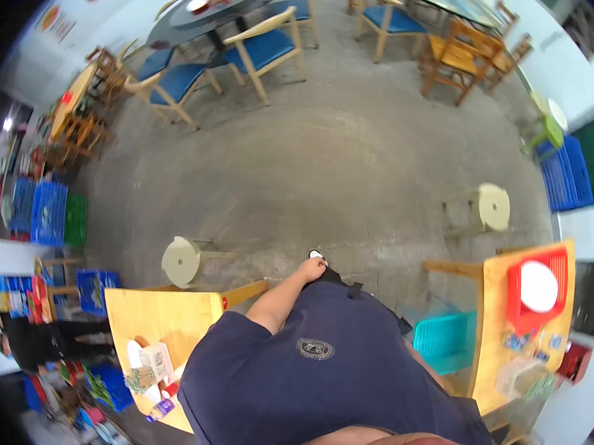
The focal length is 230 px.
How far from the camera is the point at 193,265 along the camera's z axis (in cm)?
112.3

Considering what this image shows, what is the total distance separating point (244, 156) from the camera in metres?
1.659

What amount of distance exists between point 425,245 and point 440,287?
0.320m

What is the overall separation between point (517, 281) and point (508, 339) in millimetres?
242

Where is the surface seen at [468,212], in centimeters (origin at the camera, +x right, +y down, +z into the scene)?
(125.4, -8.9, 135.1)

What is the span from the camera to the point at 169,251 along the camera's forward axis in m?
1.128

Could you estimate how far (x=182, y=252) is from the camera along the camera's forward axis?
1123 millimetres

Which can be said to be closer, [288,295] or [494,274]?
[288,295]

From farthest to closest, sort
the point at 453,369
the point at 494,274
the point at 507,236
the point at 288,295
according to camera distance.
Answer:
1. the point at 507,236
2. the point at 453,369
3. the point at 494,274
4. the point at 288,295

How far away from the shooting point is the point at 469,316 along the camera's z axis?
0.839m

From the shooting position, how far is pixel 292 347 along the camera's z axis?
0.257 meters

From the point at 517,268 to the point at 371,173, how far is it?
1.108 metres

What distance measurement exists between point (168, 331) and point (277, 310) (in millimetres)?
626

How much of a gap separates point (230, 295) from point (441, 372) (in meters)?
1.197

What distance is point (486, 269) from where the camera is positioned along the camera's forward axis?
2.020 feet

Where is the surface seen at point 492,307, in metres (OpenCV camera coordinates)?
(0.725, 0.313, 0.582)

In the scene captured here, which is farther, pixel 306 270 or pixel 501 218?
pixel 501 218

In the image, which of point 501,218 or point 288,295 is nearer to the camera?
point 288,295

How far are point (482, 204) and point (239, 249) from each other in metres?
1.544

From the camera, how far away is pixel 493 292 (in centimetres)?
58.8

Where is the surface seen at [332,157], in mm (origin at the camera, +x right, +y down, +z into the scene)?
(236, -450, 1521)

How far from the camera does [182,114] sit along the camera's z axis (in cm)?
161.6

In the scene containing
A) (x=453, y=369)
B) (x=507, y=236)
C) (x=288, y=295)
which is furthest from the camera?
(x=507, y=236)
